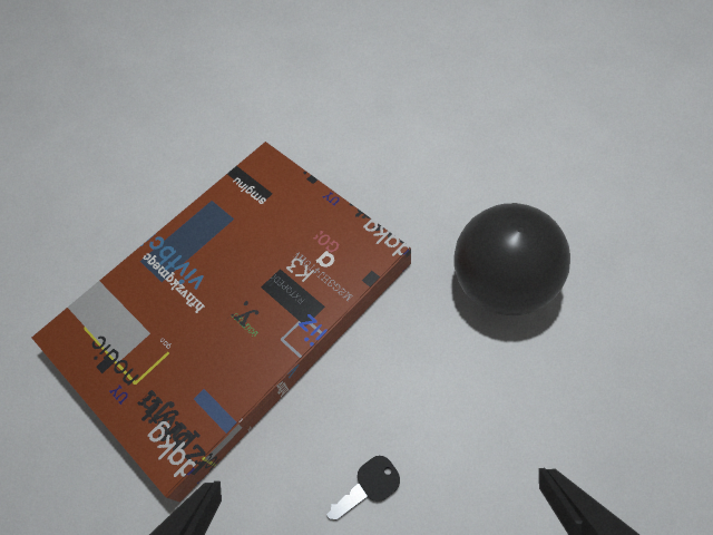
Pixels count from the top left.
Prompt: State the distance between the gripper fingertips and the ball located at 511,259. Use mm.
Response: 185 mm.

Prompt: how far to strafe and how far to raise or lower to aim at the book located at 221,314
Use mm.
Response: 92 mm left / 10 mm up.

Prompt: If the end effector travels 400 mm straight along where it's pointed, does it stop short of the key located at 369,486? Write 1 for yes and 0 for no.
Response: 0

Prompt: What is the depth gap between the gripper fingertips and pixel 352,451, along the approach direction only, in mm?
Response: 171 mm.

